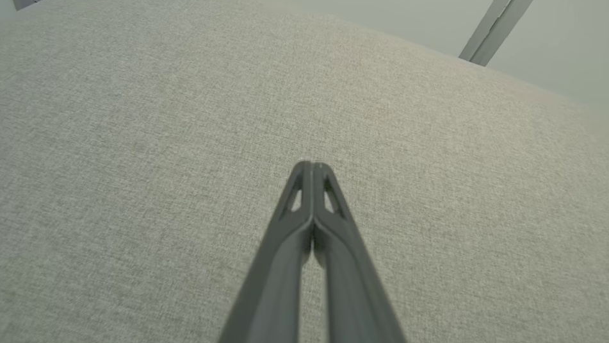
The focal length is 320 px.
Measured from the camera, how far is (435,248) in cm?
19.0

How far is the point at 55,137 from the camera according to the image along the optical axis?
0.18 m

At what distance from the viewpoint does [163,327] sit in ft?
0.45

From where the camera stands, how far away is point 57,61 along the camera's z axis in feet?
0.71

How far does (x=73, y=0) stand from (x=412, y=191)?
0.36 m

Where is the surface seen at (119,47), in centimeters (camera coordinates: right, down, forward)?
(-14.9, -10.0, 24.3)

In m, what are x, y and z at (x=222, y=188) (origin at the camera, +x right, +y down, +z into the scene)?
(-0.047, 0.010, 0.181)

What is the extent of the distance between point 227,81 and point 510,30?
27.10 inches

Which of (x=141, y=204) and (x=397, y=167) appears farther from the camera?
(x=397, y=167)

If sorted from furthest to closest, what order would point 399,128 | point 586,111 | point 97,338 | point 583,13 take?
point 583,13, point 586,111, point 399,128, point 97,338

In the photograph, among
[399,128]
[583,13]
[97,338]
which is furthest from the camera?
[583,13]

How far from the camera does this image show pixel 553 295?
0.19 metres

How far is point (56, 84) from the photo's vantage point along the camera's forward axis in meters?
0.20

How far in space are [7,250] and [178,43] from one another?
19.5cm

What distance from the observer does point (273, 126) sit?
0.22 meters

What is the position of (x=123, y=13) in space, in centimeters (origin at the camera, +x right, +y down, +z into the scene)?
(-17.1, -14.9, 28.1)

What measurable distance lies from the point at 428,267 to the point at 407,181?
6.0 cm

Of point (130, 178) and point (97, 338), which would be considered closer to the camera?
point (97, 338)

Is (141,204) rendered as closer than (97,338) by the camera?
No

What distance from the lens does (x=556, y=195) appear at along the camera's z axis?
245mm

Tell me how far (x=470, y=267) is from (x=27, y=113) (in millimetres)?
285

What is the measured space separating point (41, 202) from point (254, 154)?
11.5 centimetres

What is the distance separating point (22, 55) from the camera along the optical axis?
21.7cm
